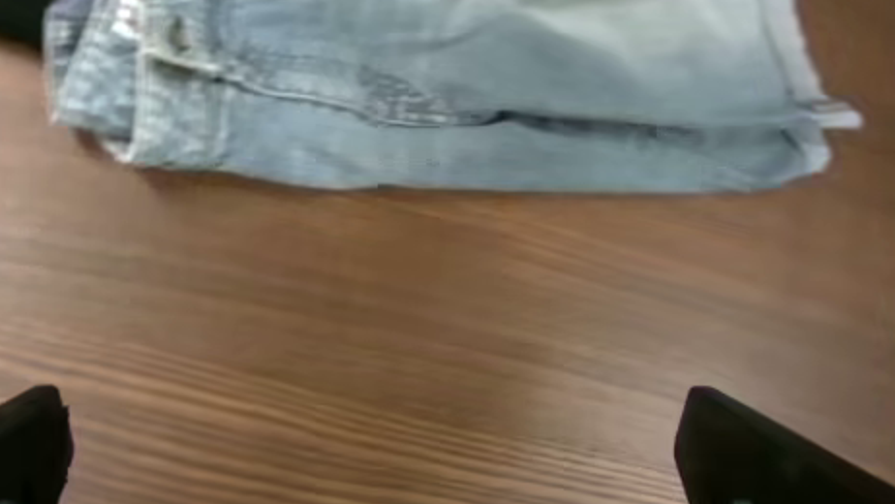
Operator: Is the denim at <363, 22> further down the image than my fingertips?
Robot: No.
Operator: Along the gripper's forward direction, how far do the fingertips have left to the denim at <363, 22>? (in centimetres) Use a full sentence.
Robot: Along where the gripper points, the separation between its tips and the denim at <363, 22> is 33.0 cm.
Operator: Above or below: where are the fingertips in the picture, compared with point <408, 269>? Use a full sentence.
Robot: The fingertips appear below point <408, 269> in the picture.
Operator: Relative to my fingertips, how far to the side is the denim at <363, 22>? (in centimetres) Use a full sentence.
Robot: Relative to the jaws, the side-to-side position of the denim at <363, 22> is 1.0 cm left.
